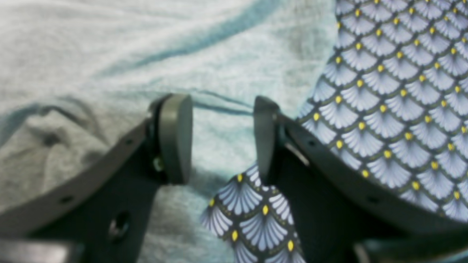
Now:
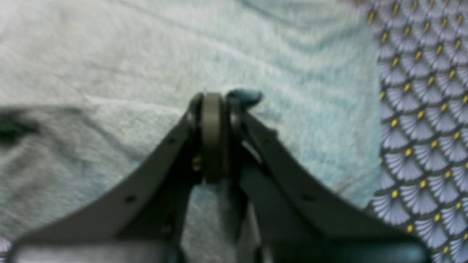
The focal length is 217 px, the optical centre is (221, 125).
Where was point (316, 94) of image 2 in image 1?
out of view
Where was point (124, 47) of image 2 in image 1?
out of view
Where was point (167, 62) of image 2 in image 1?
out of view
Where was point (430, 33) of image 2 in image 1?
out of view
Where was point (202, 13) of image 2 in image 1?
out of view
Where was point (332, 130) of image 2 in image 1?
out of view
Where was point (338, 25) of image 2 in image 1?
out of view
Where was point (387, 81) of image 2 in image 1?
out of view
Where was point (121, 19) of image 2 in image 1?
out of view
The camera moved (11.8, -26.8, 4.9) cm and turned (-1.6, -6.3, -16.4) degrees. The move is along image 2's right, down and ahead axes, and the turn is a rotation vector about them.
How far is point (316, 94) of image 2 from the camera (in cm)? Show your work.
In image 1: out of view, so can't triangulate
Depth ≈ 19.5 cm
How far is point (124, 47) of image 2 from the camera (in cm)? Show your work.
In image 1: out of view, so can't triangulate
Depth ≈ 20.3 cm
